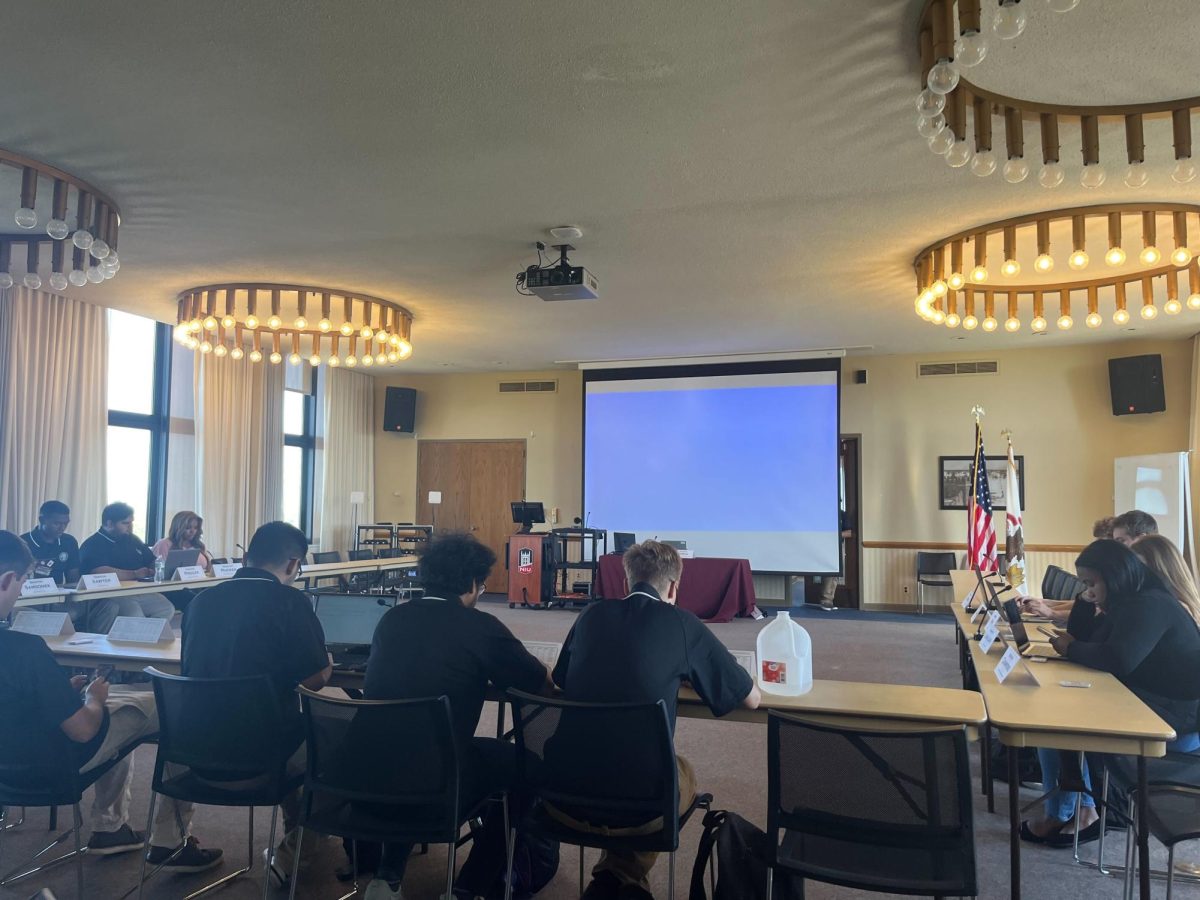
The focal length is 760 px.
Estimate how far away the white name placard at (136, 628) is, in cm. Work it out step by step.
Edges: (109, 629), (173, 633)
True span ≈ 26.8 cm
Apparent span = √((173 - 109)² + (633 - 629)²) = 64 px
Distance from the camera = focal length × true span / apparent span = 760 × 26.8 / 64 = 318.2 cm
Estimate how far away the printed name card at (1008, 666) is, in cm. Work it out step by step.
Edges: (1016, 649), (996, 680)
True span ≈ 12.3 cm
Apparent span = √((1016 - 996)² + (680 - 649)²) = 37 px
Distance from the camera = focal length × true span / apparent span = 760 × 12.3 / 37 = 252.6 cm
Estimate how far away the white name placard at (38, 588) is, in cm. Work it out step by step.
Edges: (21, 590), (59, 588)
True span ≈ 20.3 cm
Apparent span = √((59 - 21)² + (590 - 588)²) = 38 px
Distance from the camera = focal length × true span / apparent span = 760 × 20.3 / 38 = 406.0 cm
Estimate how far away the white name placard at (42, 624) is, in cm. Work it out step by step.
Edges: (11, 623), (73, 626)
True span ≈ 26.6 cm
Apparent span = √((73 - 11)² + (626 - 623)²) = 62 px
Distance from the camera = focal length × true span / apparent span = 760 × 26.6 / 62 = 326.1 cm
